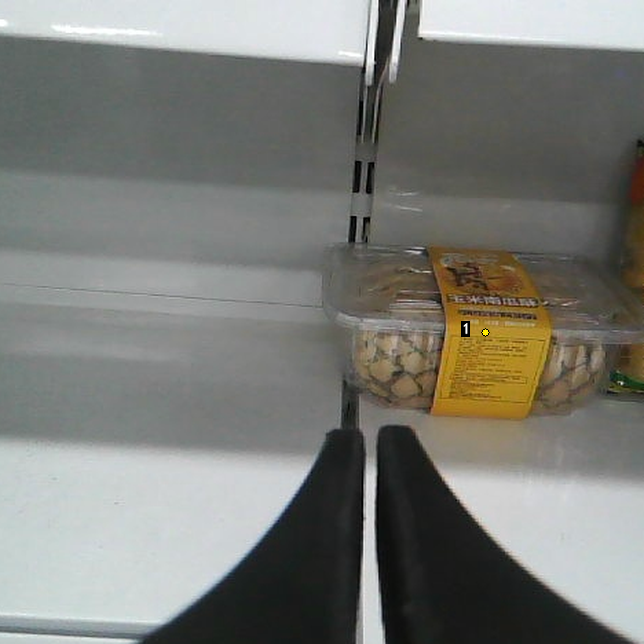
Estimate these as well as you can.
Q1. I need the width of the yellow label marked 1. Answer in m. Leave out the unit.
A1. 0.073

